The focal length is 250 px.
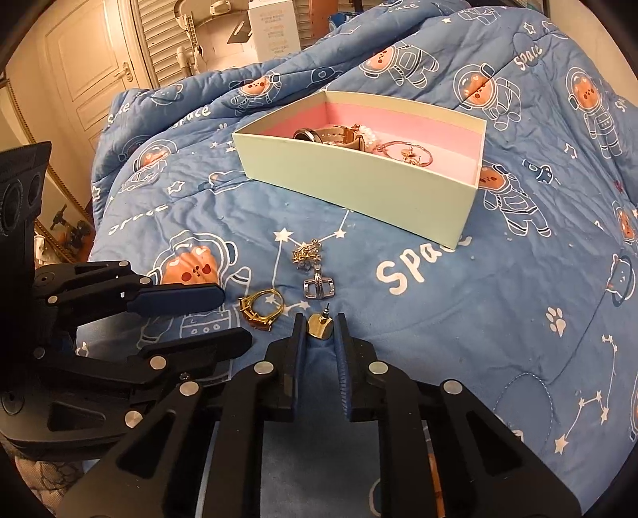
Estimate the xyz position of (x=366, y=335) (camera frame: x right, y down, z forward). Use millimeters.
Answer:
(24, 39, 116)

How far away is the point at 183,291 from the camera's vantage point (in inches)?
4.68

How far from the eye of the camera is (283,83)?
0.307 m

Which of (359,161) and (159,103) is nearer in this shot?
(359,161)

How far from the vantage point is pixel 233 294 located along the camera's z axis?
0.138 meters

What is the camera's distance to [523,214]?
15.2cm

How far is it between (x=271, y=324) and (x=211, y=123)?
0.334 meters

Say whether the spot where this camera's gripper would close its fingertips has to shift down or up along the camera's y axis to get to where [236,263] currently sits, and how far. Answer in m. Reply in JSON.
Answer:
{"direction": "up", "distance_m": 0.032}

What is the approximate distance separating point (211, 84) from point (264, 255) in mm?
347

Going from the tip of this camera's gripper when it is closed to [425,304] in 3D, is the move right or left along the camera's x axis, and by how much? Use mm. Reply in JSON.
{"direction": "right", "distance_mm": 57}

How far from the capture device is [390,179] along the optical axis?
5.35 inches

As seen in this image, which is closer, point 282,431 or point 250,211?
point 282,431

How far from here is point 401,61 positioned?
24.2 centimetres

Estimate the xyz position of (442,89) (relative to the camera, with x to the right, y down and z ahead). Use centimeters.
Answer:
(17.1, -23.1, 24.7)

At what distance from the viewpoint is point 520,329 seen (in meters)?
0.101

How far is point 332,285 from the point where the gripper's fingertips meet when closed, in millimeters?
23

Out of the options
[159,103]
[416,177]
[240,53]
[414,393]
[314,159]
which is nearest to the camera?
[414,393]

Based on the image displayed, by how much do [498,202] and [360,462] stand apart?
21.0cm

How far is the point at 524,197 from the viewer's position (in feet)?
0.541

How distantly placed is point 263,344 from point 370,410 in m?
0.068

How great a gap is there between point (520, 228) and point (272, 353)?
194 millimetres

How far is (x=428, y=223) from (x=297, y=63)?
337 mm

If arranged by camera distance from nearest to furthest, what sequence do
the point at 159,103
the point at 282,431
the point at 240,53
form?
the point at 282,431, the point at 159,103, the point at 240,53

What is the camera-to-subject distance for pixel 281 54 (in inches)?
18.42

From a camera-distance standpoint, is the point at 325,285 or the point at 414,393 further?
the point at 325,285

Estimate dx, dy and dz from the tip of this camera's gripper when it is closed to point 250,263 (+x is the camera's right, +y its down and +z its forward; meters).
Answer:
(-0.045, -0.032, 0.023)

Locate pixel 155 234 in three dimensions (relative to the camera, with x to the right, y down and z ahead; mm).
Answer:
(-141, -20, 178)
